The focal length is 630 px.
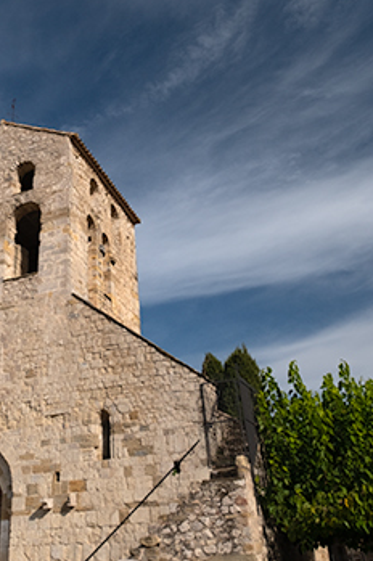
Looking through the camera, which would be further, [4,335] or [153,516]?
[4,335]

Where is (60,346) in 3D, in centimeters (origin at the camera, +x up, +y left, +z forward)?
(-169, 330, 1641)

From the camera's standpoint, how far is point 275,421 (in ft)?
52.6

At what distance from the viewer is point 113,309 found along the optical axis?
2051 cm

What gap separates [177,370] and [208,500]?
9.00 ft

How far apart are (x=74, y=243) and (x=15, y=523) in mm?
7183

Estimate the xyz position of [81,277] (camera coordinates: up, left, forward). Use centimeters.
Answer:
(9, 304, 1797)

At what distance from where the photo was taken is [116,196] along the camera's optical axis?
22.2 m

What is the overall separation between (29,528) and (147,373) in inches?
176

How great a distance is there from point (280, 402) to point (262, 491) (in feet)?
7.41

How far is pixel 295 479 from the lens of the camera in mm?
15345

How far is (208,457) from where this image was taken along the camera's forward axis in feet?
46.3

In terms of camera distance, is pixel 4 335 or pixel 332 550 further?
pixel 332 550

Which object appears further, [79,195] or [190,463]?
[79,195]

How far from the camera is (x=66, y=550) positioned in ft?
48.3

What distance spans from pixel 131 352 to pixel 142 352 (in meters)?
0.30

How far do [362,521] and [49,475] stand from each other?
22.7 feet

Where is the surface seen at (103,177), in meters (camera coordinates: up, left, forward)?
(3.50, 2.86, 21.22)

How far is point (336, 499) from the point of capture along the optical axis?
1466 cm

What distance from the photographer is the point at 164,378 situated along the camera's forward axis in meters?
15.0

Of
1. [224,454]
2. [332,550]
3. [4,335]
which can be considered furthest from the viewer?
[332,550]

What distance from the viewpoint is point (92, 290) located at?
63.2 ft

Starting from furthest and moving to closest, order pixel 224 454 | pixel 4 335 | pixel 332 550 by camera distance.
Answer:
1. pixel 332 550
2. pixel 4 335
3. pixel 224 454
